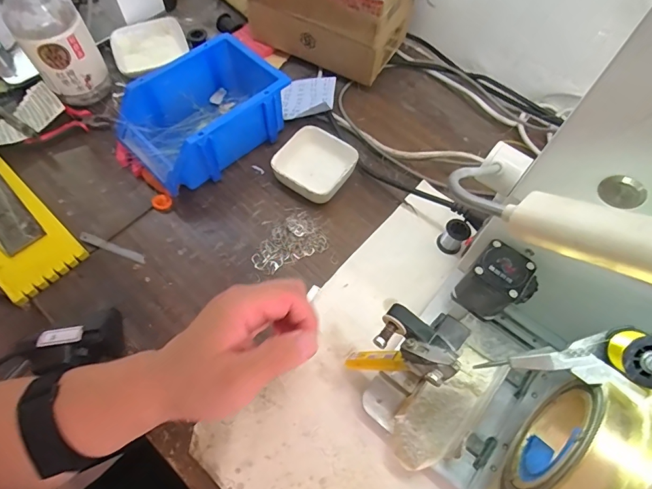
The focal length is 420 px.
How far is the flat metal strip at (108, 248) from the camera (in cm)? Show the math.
Opposite edges: (79, 234), (145, 261)
Physical size ≈ 7.9 cm
Apparent size = √((145 − 79)² + (261 − 234)²) = 71 px
Distance = focal length × physical size / apparent size = 420 × 7.9 / 71 = 46.7 cm
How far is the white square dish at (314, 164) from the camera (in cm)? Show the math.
Opposite edges: (283, 144), (343, 184)
Physical size ≈ 8.5 cm
Apparent size = √((343 − 283)² + (184 − 144)²) = 72 px
Distance = focal length × physical size / apparent size = 420 × 8.5 / 72 = 49.6 cm
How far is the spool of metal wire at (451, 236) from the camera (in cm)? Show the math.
Opposite edges: (465, 220), (441, 251)
Physical size ≈ 4.2 cm
Apparent size = √((465 − 441)² + (251 − 220)²) = 39 px
Distance = focal length × physical size / apparent size = 420 × 4.2 / 39 = 45.2 cm
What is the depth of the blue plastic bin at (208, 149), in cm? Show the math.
Opposite edges: (139, 161), (276, 69)
Physical size ≈ 20.2 cm
Apparent size = √((276 − 139)² + (161 − 69)²) = 165 px
Distance = focal length × physical size / apparent size = 420 × 20.2 / 165 = 51.4 cm
